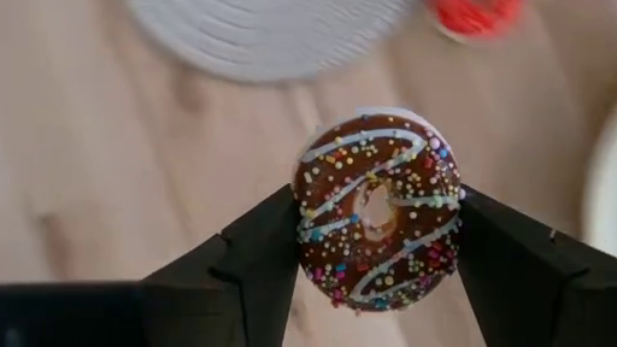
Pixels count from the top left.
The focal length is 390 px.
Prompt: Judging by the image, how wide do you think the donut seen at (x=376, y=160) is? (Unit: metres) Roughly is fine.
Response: approx. 0.04 m

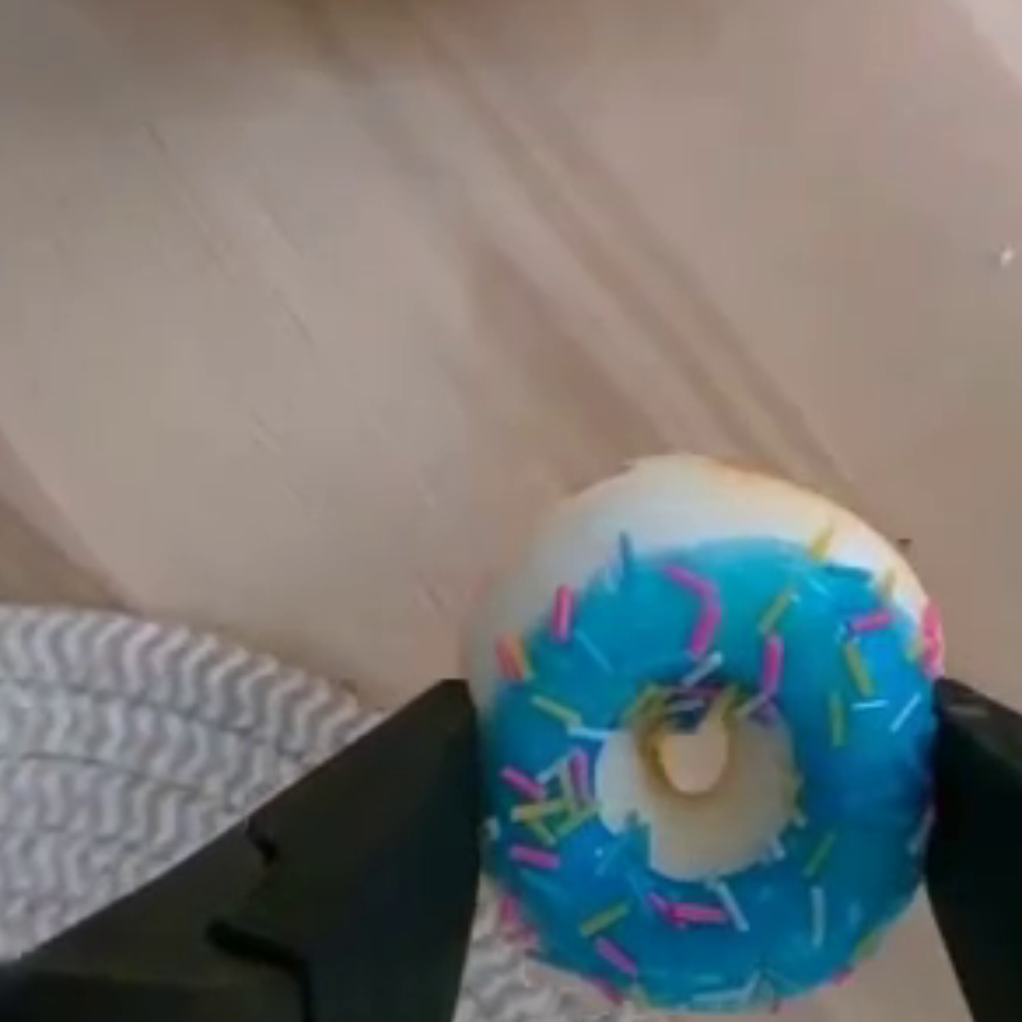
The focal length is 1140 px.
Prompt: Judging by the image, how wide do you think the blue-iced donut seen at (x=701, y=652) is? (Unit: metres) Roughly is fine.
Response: approx. 0.04 m

